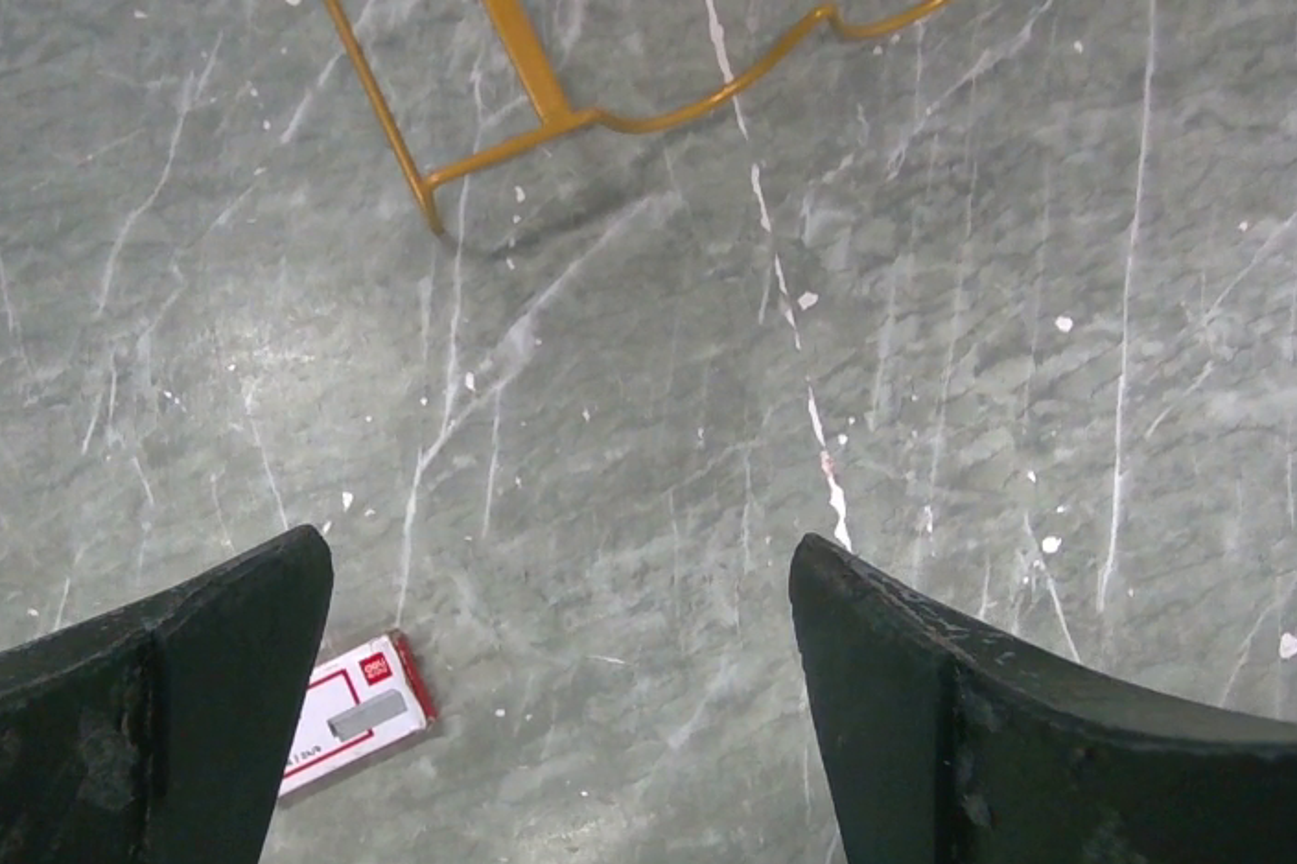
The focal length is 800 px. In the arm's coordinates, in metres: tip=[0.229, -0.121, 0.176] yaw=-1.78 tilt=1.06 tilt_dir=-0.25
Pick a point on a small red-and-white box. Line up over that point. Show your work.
Small red-and-white box: pixel (367, 710)
Going straight down, the gripper lands at: (544, 563)
Gap right in the picture ≈ -0.063 m
Gap up in the picture ≈ -0.054 m
Picture right, in the arm's axes = (cos(yaw), sin(yaw)) = (cos(-1.78), sin(-1.78)) = (-0.208, -0.978)
Picture up, in the arm's axes = (-sin(yaw), cos(yaw)) = (0.978, -0.208)
Move = gap right · picture right + gap up · picture up = -0.063 · (-0.208, -0.978) + (-0.054) · (0.978, -0.208) = (-0.040, 0.073) m
Target = tip + move = (0.229, -0.121) + (-0.040, 0.073) = (0.189, -0.048) m
Length of the move = √((-0.040)² + 0.073²) = 0.083 m
Already lined up (within 0.02 m)? 0.083 ≥ 0.02, so no
